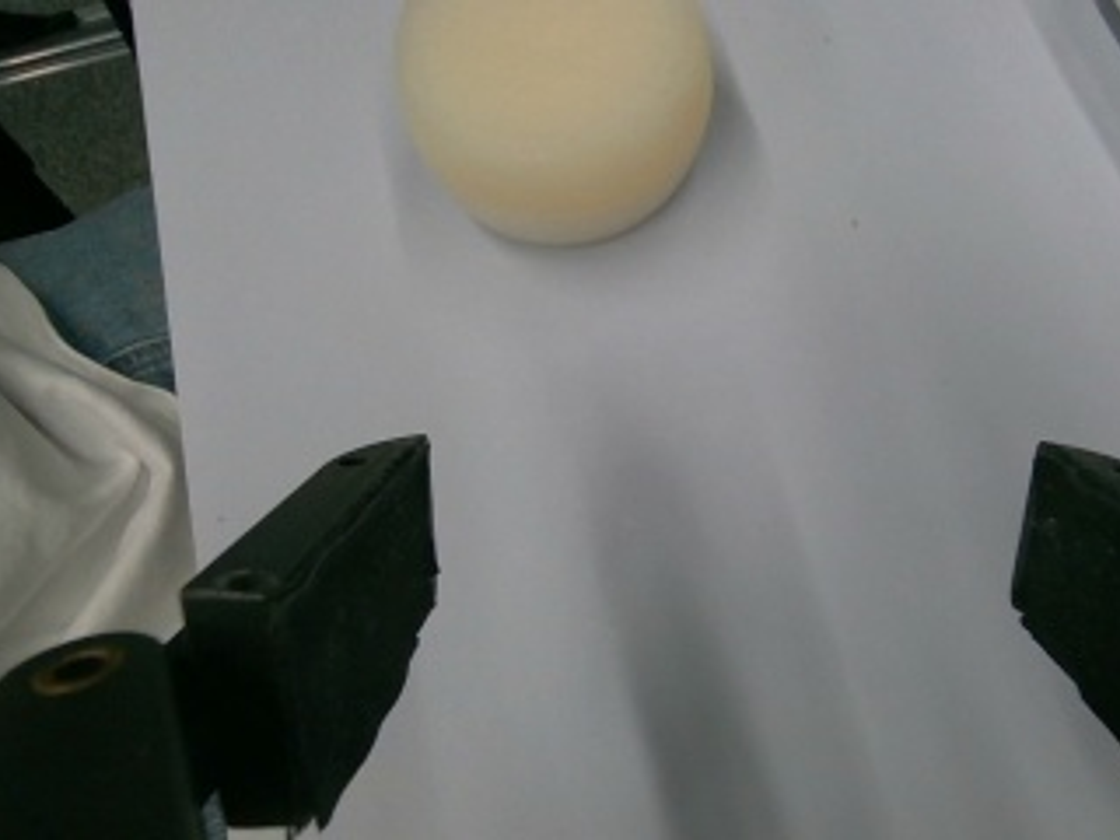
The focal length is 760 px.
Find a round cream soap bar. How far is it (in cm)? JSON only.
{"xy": [554, 110], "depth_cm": 14.3}
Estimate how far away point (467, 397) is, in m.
0.17
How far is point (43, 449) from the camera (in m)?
0.26
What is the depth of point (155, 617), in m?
0.24
